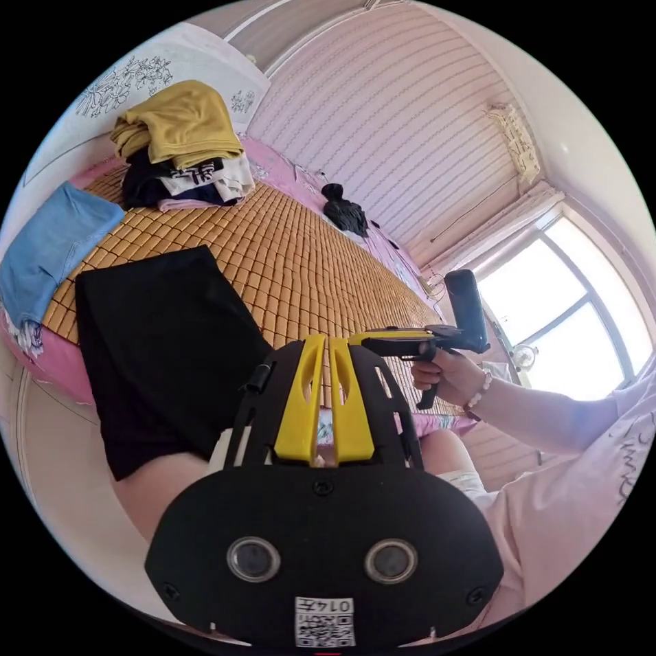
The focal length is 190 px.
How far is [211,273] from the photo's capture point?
272 mm

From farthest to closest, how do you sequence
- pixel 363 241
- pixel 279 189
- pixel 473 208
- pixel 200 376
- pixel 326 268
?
pixel 473 208
pixel 363 241
pixel 279 189
pixel 326 268
pixel 200 376

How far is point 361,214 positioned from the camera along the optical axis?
1195mm

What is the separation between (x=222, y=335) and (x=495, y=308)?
263.6cm

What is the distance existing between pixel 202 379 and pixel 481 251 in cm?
275.9

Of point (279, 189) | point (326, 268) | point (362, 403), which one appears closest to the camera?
point (362, 403)

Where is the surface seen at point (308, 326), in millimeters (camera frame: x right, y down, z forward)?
(-40, -3, 383)

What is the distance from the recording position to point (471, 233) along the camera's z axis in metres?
1.86

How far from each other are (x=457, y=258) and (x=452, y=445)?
2.29 m

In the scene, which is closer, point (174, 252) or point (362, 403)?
point (362, 403)

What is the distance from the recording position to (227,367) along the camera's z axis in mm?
219

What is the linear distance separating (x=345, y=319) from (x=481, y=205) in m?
2.53

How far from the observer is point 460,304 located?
0.22 m

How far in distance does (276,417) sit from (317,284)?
438mm

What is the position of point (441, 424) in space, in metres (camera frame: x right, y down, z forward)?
(0.409, 0.345, 0.572)

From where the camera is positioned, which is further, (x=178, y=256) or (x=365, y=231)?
(x=365, y=231)

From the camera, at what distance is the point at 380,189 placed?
5.145ft

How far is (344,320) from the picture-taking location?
1.568ft

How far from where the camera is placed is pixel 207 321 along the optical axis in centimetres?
23.0

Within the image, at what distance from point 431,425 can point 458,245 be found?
7.784ft

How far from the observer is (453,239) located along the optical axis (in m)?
1.97

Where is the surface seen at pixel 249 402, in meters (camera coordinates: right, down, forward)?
(-0.033, 0.031, 0.074)

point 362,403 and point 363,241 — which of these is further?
point 363,241
